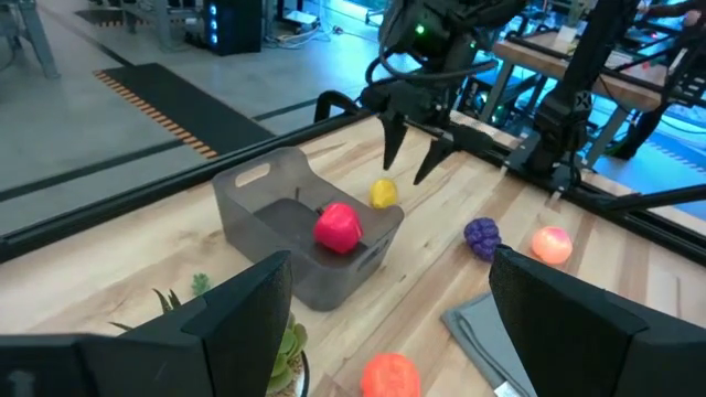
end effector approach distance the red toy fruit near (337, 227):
294 millimetres
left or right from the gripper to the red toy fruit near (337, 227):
left
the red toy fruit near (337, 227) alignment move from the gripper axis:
left by 35 millimetres and down by 119 millimetres
